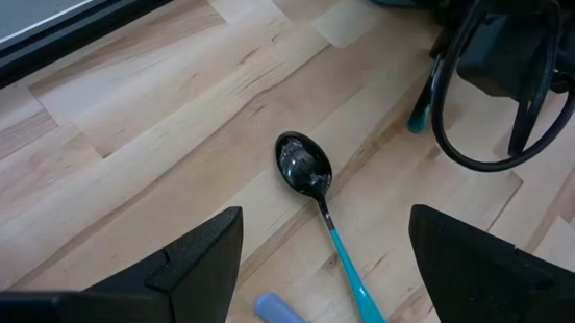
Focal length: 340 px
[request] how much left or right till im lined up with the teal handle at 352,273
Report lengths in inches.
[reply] 1.3 in right
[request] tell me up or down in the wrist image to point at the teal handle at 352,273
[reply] Down
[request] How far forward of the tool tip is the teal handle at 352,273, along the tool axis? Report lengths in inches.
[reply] 4.7 in
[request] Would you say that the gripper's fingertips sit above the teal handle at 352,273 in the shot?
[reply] Yes
